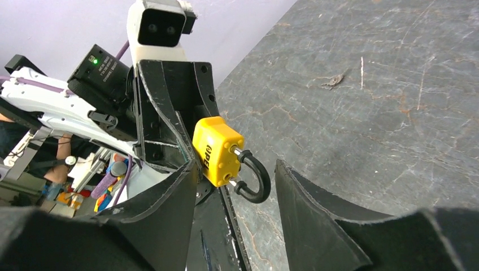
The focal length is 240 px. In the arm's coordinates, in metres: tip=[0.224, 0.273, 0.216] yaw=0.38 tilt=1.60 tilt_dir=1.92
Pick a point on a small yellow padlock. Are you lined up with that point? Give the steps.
Small yellow padlock: pixel (217, 139)
Spot straight below the gripper: (259, 179)
Offset right in the picture: about -0.019 m
Offset up in the picture: about 0.031 m
Picture right, in the arm's axes = (cos(yaw), sin(yaw)) = (cos(0.38), sin(0.38)) = (0.929, 0.371)
Picture up, in the arm's axes = (-sin(yaw), cos(yaw)) = (-0.371, 0.929)
Move = offset right * picture right + offset up * picture up = -0.019 * (0.929, 0.371) + 0.031 * (-0.371, 0.929) = (-0.029, 0.022) m
Goal = tip + move = (0.224, 0.273) + (-0.029, 0.022) = (0.195, 0.295) m
Distance to move = sqrt((-0.029)^2 + 0.022^2) = 0.036 m
Lined up (within 0.02 m)? 0.036 >= 0.02, so no
